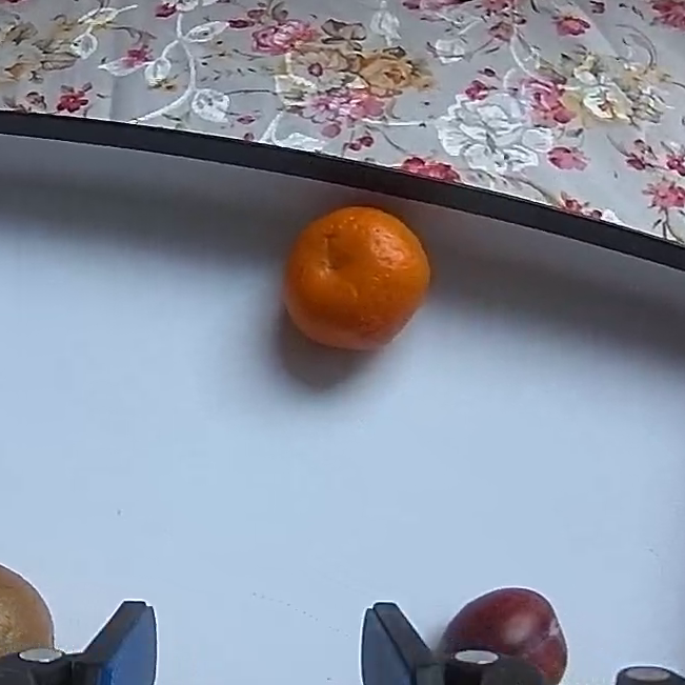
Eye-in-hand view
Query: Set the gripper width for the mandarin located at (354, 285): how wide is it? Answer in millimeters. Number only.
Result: 40
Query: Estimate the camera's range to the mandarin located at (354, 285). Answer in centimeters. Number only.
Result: 21.5
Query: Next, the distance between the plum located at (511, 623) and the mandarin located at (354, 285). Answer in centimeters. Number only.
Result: 10.1
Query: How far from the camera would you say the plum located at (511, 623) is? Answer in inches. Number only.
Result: 7.7
